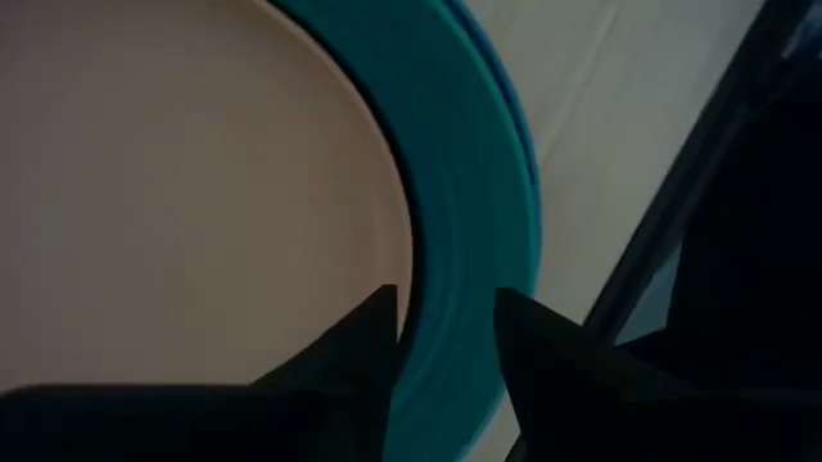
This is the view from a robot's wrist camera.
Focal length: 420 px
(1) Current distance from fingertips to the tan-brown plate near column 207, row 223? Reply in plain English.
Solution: The gap is 4.5 inches.
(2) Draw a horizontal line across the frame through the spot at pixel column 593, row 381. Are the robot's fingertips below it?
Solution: No.
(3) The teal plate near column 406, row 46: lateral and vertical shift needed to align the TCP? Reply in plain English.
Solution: 0.5 inches to the left and 2.6 inches up in the gripper frame.
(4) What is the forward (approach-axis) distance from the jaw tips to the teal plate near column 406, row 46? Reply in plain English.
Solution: The teal plate near column 406, row 46: 1.9 inches.
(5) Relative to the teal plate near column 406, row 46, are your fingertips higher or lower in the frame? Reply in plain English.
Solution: In the frame, the fingertips appear lower than the teal plate near column 406, row 46.
